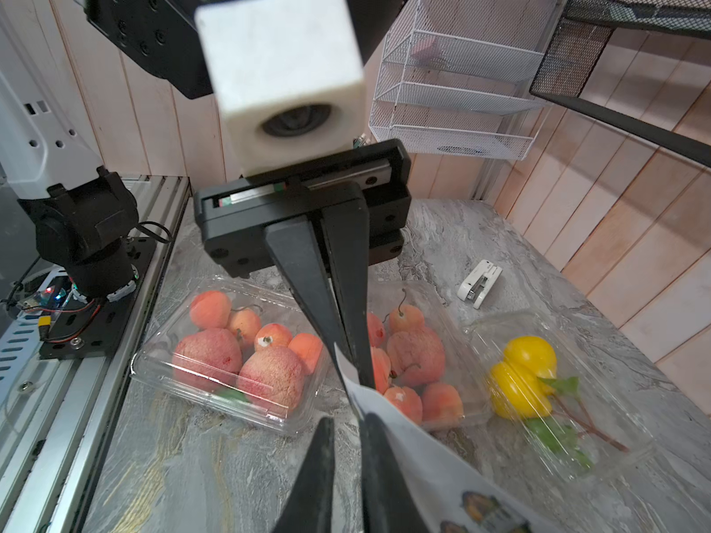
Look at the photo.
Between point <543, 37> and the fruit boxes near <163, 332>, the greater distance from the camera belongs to point <543, 37>.
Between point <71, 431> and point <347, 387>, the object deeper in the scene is point <71, 431>.
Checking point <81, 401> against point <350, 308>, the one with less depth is point <350, 308>.
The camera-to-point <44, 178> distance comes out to 264 millimeters.
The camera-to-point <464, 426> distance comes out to 339 millimeters.
